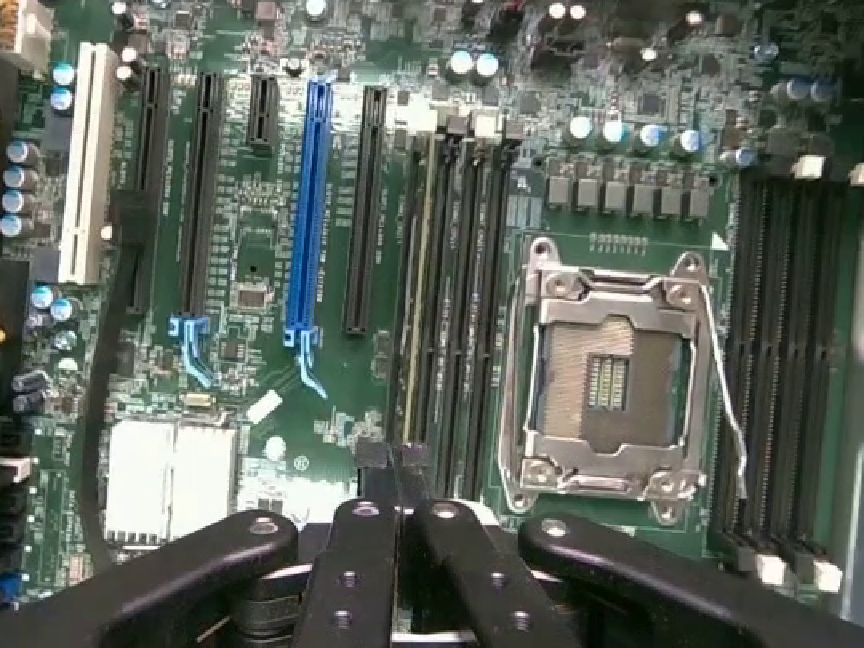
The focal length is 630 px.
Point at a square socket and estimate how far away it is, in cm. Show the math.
Location: (616, 376)
Edge pixels: (598, 496), (624, 271)
Apparent span = √((624 − 598)² + (496 − 271)²) = 226 px
Physical span ≈ 8.4 cm
Depth = focal length × physical span ÷ apparent span = 630 × 8.4 ÷ 226 = 23.4 cm
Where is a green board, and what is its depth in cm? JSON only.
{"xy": [250, 224], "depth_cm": 23.8}
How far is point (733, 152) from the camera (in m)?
0.233
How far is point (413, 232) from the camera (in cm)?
23.6
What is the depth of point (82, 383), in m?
0.238
